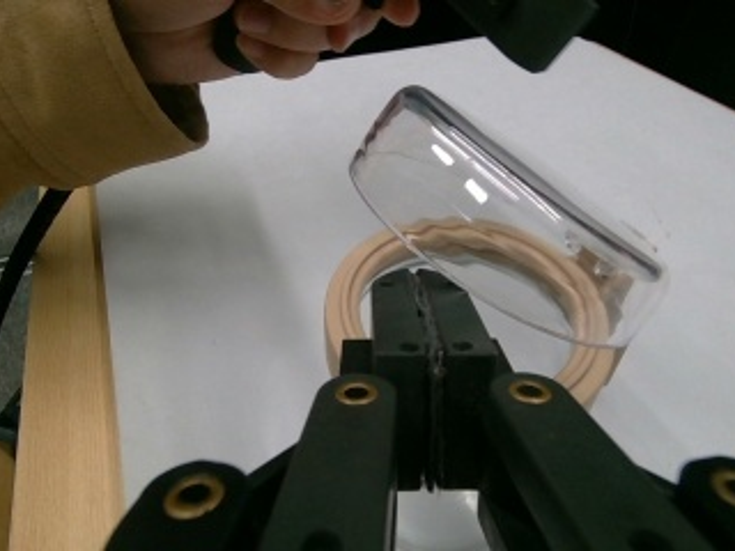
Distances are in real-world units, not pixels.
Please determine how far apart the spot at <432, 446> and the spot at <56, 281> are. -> Roughly 265 mm.
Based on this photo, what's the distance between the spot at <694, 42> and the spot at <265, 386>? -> Roughly 1679 mm.
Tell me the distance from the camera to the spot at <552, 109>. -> Roughly 414 mm.
